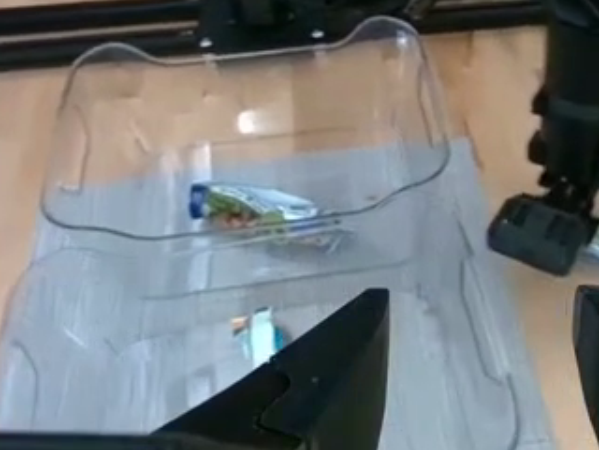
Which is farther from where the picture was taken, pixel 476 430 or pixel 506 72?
pixel 506 72

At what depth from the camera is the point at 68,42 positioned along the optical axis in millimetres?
649

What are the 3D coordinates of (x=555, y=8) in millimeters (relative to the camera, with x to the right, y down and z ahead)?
(136, -116, 302)

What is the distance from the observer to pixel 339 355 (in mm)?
76

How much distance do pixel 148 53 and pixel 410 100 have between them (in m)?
0.26

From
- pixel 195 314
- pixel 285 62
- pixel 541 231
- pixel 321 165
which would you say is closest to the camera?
pixel 541 231

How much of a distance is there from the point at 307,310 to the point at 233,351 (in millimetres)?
60

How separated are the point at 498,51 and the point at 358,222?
25.5 cm

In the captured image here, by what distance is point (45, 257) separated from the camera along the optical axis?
0.51m

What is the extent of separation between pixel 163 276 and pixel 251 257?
67mm

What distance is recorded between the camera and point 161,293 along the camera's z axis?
0.48 meters

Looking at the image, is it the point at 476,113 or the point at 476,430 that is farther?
the point at 476,113

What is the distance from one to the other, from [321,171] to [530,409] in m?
0.26

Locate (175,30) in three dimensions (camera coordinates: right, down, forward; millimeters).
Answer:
(-123, -197, 640)

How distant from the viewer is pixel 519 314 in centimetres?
43.1

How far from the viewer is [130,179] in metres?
0.55

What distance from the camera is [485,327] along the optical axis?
42.9 centimetres

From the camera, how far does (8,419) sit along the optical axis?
44.3 cm

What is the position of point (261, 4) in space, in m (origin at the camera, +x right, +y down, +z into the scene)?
(-0.034, -0.209, 0.583)

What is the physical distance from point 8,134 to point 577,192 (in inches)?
19.74

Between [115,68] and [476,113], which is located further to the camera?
[115,68]

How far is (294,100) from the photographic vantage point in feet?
1.91

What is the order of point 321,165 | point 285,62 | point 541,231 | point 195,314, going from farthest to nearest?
point 285,62 → point 321,165 → point 195,314 → point 541,231
